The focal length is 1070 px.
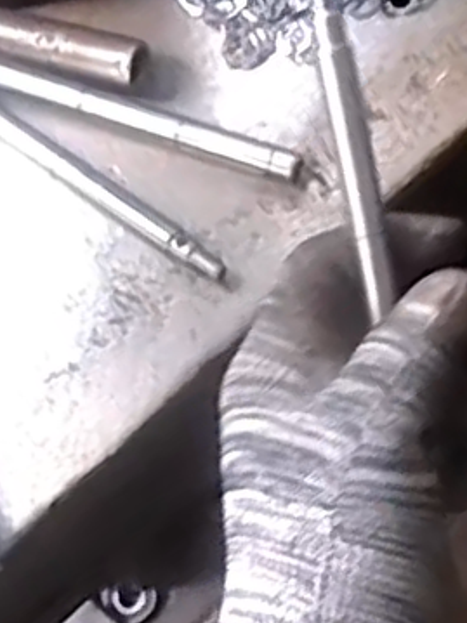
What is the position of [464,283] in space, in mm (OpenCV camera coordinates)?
(67, -8, 305)

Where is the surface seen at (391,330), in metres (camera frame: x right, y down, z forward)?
(0.044, 0.005, 0.293)

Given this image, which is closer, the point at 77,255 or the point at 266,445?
the point at 266,445

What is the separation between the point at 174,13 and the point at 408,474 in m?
0.245

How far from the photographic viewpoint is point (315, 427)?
282 mm

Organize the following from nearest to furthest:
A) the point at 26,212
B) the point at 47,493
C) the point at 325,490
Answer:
the point at 325,490, the point at 47,493, the point at 26,212

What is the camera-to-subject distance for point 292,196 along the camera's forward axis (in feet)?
1.339

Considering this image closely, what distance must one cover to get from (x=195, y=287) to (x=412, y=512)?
6.02 inches

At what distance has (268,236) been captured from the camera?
40.5 centimetres

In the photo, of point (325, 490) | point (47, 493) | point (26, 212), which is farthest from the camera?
point (26, 212)

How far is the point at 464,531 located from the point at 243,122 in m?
0.456

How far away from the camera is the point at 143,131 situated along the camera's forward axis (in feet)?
1.369

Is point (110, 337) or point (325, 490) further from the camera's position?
point (110, 337)

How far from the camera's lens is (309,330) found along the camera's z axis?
319 millimetres

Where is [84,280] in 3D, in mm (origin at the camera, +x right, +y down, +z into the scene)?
(-56, -12, 411)

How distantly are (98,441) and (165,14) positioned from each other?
17.9 centimetres

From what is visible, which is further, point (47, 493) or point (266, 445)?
point (47, 493)

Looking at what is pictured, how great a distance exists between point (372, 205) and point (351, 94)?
0.033 metres

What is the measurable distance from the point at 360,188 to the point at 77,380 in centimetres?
13.9

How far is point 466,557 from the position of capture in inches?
30.60

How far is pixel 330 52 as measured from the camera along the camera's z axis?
0.308 meters

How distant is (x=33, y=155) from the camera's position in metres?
0.426

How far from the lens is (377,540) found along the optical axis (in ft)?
0.889
